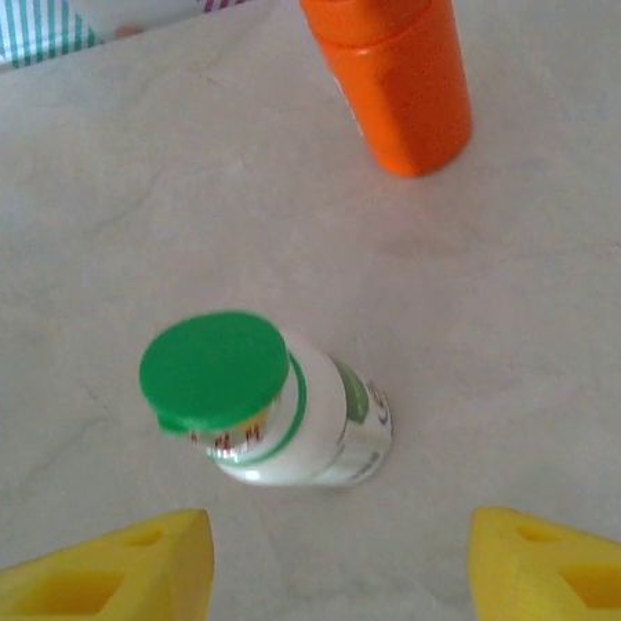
[request] If this image loads line by line from the bottom up, which of the orange bottle at column 391, row 51 or the green cap at column 215, row 366 appears on screen first?
[reply] the green cap
[request] From the camera's perspective, is 'to the right of the orange bottle at column 391, row 51' a wrong description of where the green cap at column 215, row 366 is?
[reply] yes
